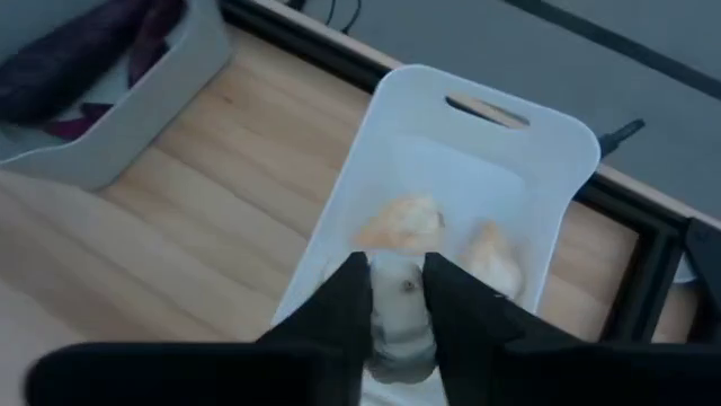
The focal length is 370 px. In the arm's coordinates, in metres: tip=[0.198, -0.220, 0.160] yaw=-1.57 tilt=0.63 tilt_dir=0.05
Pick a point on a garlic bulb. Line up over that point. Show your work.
Garlic bulb: at (397, 327)
Spot straight below the gripper: (399, 268)
Gap right in the picture: about -0.002 m
Gap up in the picture: about -0.016 m
Picture right, in the arm's axes = (cos(yaw), sin(yaw)) = (cos(-1.57), sin(-1.57)) = (0.001, -1.000)
Picture up, in the arm's axes = (-sin(yaw), cos(yaw)) = (1.000, 0.001)
Move = gap right * picture right + gap up * picture up = -0.002 * (0.001, -1.000) + (-0.016) * (1.000, 0.001) = (-0.016, 0.002) m
New position = tip + move = (0.198, -0.220) + (-0.016, 0.002) = (0.182, -0.218) m
Distance to move = sqrt((-0.016)^2 + 0.002^2) = 0.016 m
Lined up before the move (within 0.02 m)? 0.016 < 0.02, so yes
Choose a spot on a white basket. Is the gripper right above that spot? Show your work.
White basket: at (563, 147)
Spot straight below the gripper: (399, 268)
Gap right in the picture: about 0.111 m
Gap up in the picture: about 0.086 m
Picture right, in the arm's axes = (cos(yaw), sin(yaw)) = (cos(-1.57), sin(-1.57)) = (0.001, -1.000)
Picture up, in the arm's axes = (-sin(yaw), cos(yaw)) = (1.000, 0.001)
Move = gap right * picture right + gap up * picture up = 0.111 * (0.001, -1.000) + 0.086 * (1.000, 0.001) = (0.086, -0.111) m
New position = tip + move = (0.198, -0.220) + (0.086, -0.111) = (0.284, -0.331) m
Distance to move = sqrt(0.086^2 + (-0.111)^2) = 0.140 m
Lined up (within 0.02 m)? 0.140 >= 0.02, so no
